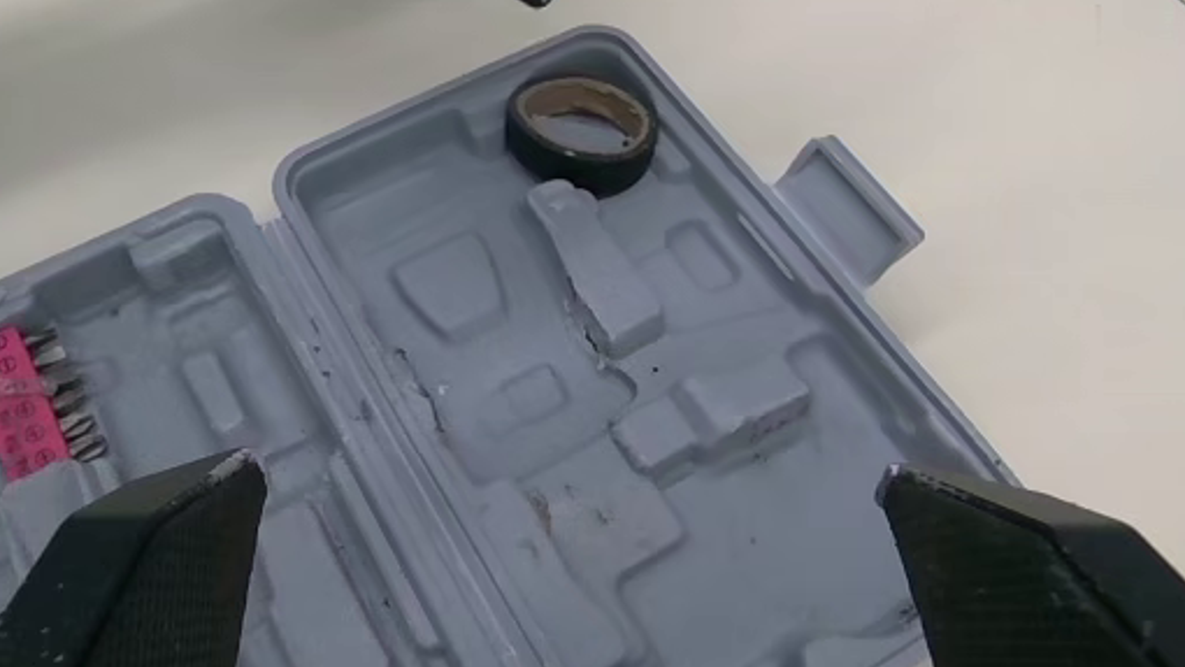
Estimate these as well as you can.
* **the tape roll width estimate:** 4 cm
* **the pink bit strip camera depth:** 23 cm
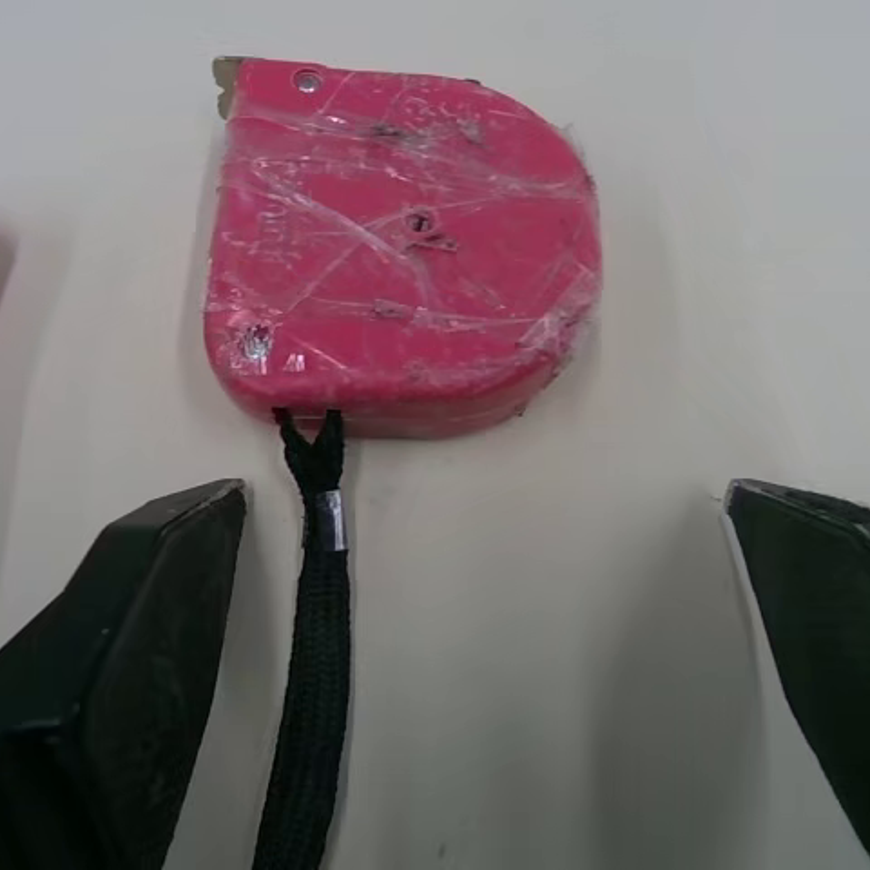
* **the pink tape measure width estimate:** 6 cm
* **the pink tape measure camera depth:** 10 cm
